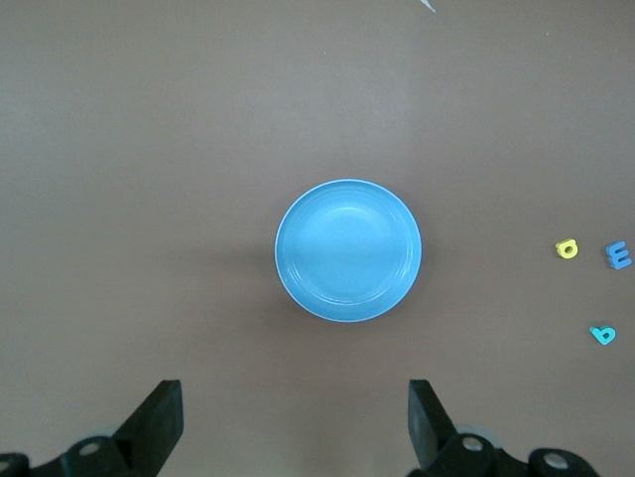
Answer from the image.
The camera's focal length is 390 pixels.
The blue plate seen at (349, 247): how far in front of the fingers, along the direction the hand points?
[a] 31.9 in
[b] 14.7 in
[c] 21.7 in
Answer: b
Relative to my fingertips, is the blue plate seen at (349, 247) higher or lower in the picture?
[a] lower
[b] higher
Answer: b
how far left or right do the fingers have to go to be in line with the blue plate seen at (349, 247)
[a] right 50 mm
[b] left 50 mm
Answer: a
